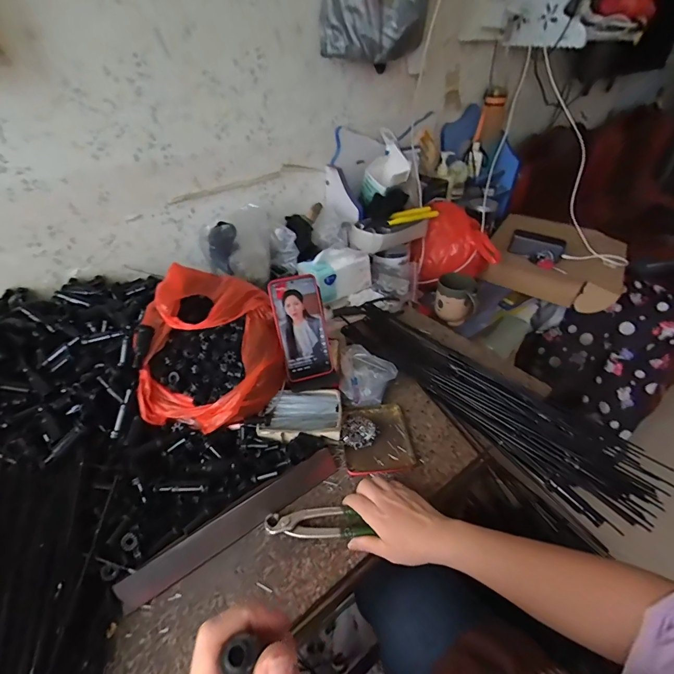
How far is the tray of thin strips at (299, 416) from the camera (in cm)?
57.4
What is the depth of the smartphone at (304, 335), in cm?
58.5
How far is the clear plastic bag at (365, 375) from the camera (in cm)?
64.0
